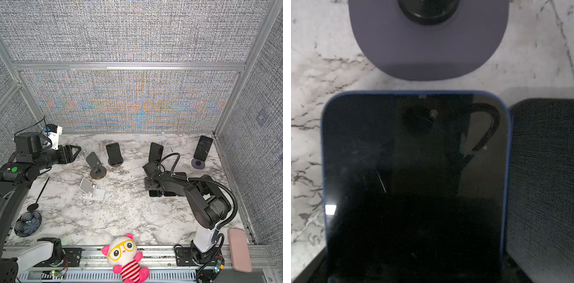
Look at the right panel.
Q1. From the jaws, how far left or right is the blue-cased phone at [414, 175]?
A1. 0.4 cm right

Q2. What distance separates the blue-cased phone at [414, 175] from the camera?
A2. 7.4 cm

